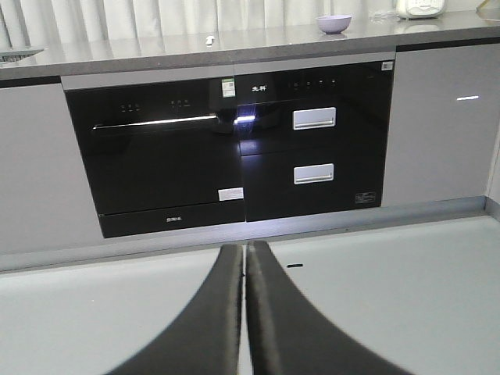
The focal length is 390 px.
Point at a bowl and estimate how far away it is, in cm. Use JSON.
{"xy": [329, 23], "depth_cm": 153.2}
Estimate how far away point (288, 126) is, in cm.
145.4
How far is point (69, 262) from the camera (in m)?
1.60
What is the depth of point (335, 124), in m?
1.47
